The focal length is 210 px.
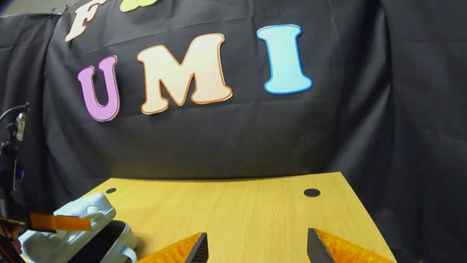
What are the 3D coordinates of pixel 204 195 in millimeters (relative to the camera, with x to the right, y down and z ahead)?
(-102, 249, 655)

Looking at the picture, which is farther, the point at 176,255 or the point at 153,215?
the point at 153,215

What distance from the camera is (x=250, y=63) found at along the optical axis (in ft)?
2.221

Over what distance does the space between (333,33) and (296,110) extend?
0.391 metres

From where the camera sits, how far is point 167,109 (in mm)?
737

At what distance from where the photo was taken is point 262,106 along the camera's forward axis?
2.292 feet

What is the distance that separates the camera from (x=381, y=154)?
0.678 m

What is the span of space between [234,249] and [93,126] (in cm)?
82.3

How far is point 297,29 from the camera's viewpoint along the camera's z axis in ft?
2.070

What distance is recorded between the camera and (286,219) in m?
0.468

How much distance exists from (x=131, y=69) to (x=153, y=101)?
0.624 ft

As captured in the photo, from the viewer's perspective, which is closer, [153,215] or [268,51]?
[153,215]

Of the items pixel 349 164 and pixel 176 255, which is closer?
pixel 176 255

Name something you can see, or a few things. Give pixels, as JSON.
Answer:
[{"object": "suitcase", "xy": [53, 249]}]

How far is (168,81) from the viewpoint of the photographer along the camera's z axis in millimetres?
708

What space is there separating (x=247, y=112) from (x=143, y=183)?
57.9cm

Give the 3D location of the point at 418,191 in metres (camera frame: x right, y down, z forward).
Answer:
(0.716, 0.248, 0.495)

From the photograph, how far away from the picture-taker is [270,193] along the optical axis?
0.619m
